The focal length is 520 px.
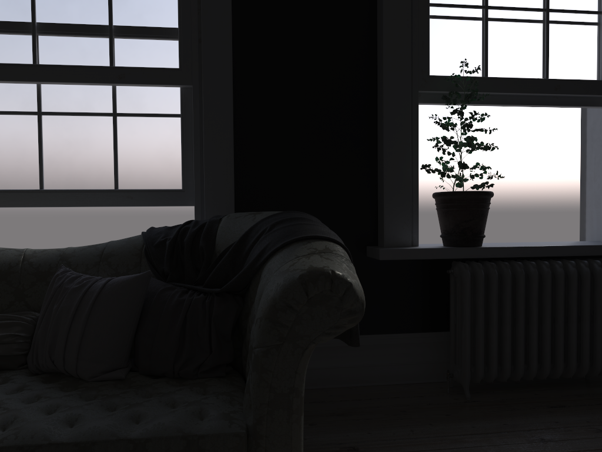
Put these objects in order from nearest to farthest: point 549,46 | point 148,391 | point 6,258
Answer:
point 148,391
point 6,258
point 549,46

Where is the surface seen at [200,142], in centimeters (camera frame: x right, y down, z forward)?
(-61, -57, 316)

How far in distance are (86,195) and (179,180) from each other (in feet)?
1.81

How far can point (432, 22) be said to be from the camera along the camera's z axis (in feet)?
10.9

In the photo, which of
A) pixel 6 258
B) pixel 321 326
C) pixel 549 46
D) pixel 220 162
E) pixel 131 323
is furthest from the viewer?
pixel 549 46

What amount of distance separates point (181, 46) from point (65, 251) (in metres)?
1.38

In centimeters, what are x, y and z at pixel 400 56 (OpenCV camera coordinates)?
(62, -113, 326)

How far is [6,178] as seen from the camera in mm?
3075

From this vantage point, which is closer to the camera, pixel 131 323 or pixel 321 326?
pixel 321 326

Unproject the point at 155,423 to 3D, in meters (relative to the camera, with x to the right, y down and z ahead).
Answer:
(-0.48, 0.61, 1.70)

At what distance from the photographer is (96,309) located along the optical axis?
217cm

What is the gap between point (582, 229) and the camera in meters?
3.96

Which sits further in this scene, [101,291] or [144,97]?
[144,97]

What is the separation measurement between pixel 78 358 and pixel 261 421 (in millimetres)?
896

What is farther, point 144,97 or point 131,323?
point 144,97

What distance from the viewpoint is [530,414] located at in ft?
9.54

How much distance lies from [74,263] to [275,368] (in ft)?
4.59

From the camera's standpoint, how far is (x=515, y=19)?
11.2ft

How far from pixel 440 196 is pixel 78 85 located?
2.29m

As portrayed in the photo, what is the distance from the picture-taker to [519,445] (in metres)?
2.50

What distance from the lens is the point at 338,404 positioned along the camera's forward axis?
309 centimetres

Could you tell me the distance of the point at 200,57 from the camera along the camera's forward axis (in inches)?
124

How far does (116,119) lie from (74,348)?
1556mm
